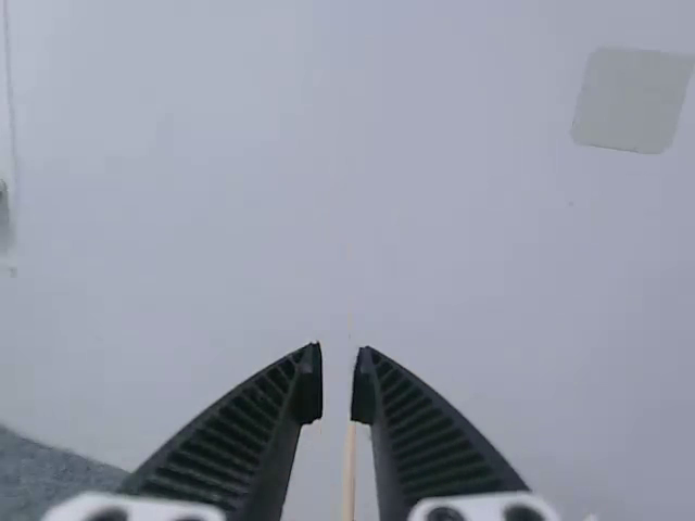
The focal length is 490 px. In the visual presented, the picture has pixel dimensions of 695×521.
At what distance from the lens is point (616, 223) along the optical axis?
13.16 inches

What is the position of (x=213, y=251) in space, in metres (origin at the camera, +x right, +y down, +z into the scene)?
(-0.129, -0.009, 0.435)

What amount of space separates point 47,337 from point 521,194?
19.32 inches

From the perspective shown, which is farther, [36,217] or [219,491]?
[36,217]

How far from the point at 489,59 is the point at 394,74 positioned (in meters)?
0.067

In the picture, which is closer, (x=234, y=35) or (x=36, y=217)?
(x=234, y=35)

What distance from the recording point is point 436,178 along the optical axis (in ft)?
1.202

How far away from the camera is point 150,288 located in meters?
0.464

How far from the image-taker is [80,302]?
1.617 ft

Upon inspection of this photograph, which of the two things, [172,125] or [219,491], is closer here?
[219,491]

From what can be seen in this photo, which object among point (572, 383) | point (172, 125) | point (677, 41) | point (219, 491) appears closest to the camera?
point (219, 491)

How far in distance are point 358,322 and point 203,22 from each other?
0.275 meters

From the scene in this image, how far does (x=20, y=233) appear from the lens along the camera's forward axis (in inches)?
19.55

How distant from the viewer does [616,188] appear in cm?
33.0

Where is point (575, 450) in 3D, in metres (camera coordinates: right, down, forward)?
(0.163, 0.142, 0.370)

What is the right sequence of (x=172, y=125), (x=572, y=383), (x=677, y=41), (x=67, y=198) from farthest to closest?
(x=67, y=198) → (x=172, y=125) → (x=572, y=383) → (x=677, y=41)

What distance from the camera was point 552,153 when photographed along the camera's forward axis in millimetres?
340

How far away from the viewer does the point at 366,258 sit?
1.295ft

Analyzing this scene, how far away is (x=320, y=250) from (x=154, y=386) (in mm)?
233

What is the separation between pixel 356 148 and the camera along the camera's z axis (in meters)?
0.380

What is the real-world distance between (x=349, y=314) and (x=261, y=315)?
0.083 meters

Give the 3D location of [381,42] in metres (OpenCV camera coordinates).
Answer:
(0.017, -0.160, 0.360)

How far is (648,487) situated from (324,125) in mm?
362
